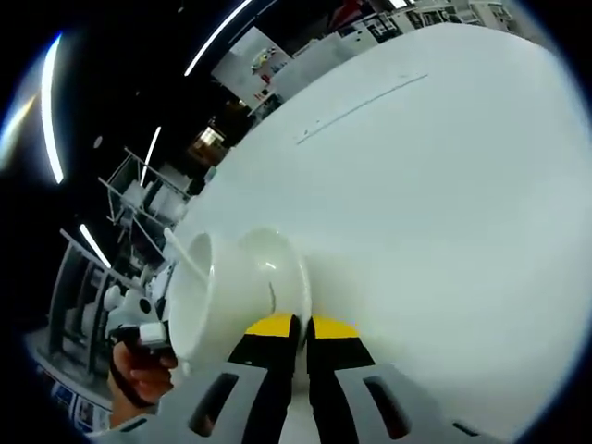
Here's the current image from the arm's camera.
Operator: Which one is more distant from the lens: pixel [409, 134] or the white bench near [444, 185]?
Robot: It would be pixel [409, 134].
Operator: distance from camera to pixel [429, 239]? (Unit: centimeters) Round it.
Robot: About 11 cm from the camera.
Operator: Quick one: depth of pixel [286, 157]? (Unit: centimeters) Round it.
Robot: Its depth is about 37 cm.
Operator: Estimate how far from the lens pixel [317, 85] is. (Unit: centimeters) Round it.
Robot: Somewhere near 60 cm.
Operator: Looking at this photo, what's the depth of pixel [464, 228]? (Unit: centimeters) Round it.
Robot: Somewhere near 10 cm.
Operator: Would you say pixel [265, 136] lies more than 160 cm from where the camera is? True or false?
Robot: false
